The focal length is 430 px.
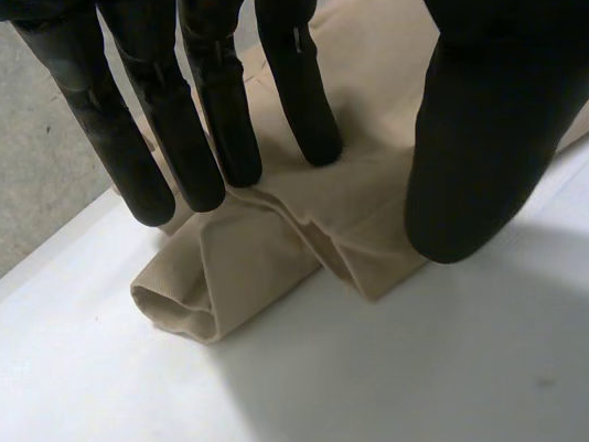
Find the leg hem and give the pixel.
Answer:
(191, 295)

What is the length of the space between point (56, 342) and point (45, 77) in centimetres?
32.4

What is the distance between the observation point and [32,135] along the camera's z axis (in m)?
0.52

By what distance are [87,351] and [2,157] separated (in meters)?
0.30

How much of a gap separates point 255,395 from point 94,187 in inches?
16.48

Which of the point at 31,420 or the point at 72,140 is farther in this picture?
the point at 72,140

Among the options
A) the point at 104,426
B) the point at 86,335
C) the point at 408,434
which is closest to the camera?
the point at 408,434

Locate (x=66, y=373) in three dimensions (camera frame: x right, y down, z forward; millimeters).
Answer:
(-183, 123, 336)

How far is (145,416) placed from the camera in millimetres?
272

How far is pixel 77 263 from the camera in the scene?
0.45m

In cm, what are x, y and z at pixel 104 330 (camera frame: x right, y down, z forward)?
(-15.9, 9.1, 35.2)

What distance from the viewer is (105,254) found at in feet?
1.45

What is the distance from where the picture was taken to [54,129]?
52.5cm

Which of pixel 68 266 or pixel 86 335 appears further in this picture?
pixel 68 266

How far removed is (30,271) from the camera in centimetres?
49.7

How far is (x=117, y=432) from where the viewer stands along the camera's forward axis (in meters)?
0.27

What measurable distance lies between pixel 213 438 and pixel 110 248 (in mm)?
270

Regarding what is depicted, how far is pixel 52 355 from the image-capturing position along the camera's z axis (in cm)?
36.0
